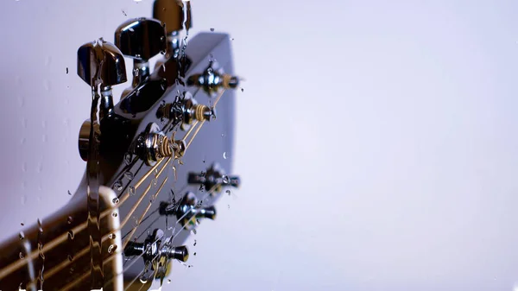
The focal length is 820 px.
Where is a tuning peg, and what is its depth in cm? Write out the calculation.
Position in the image: (102, 70)
Endpoints: (95, 41), (110, 112)
Span in pixels = √((110 − 95)² + (112 − 41)²) = 73 px
Physical span ≈ 2.9 cm
Distance from the camera = focal length × physical span / span in pixels = 820 × 2.9 / 73 = 32.6 cm
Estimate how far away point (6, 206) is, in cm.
31.1
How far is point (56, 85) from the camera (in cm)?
32.2
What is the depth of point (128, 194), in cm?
34.8
